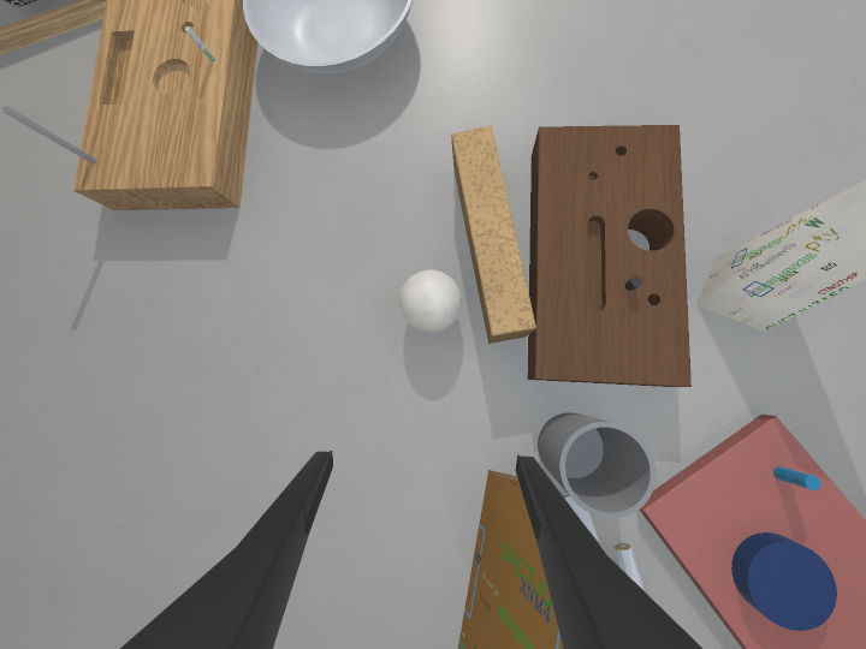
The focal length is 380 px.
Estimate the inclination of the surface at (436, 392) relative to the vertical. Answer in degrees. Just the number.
90
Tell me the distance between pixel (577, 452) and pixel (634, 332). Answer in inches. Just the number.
3
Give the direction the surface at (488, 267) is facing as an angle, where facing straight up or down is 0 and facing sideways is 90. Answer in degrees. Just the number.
0
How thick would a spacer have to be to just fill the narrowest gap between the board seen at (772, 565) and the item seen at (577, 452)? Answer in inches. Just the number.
1
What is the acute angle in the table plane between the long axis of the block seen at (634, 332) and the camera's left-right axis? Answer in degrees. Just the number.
87
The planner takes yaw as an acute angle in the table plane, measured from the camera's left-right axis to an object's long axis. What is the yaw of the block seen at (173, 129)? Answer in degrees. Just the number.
89
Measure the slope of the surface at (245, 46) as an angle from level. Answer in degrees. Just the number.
90
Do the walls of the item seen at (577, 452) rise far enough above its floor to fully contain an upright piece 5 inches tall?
nope
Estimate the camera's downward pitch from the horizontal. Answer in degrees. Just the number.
80
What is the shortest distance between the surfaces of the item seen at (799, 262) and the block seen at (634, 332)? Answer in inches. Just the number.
1
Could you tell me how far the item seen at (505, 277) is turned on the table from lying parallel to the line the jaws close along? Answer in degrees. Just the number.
79
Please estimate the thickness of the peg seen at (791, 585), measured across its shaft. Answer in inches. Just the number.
2
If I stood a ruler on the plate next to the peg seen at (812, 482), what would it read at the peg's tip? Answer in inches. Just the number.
1
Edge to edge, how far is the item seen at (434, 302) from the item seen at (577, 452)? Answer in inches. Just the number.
4
